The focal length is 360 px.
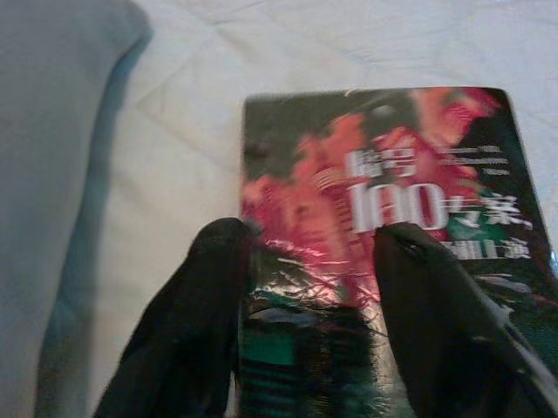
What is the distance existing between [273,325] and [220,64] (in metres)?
0.18

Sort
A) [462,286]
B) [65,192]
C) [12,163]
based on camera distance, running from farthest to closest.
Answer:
[65,192]
[12,163]
[462,286]

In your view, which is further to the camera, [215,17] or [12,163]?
[215,17]

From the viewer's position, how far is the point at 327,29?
24.0 centimetres

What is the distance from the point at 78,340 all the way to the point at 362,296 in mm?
134

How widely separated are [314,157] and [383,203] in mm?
37

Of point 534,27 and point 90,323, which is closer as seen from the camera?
point 90,323

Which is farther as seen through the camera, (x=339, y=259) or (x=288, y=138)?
(x=288, y=138)

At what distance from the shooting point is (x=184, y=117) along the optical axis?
0.21m

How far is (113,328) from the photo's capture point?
171mm

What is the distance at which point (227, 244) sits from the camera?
3.18 inches

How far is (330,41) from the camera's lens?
0.24 meters

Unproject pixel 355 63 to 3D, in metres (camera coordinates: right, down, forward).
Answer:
(0.047, -0.097, 0.228)

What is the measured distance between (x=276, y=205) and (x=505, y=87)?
16.8 cm

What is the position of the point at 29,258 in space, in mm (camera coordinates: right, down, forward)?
(-88, 15, 124)

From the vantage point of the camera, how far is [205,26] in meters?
0.24

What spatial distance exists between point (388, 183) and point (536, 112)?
4.89 inches

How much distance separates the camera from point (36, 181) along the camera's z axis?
13.1 centimetres

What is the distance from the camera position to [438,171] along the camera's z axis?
155 millimetres

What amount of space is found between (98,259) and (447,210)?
0.550ft

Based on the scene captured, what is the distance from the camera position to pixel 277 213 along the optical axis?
0.15 meters

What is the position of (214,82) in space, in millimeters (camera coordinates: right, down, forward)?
(-43, -84, 226)

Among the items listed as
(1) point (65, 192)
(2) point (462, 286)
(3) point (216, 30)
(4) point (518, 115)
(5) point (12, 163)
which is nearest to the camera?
(2) point (462, 286)
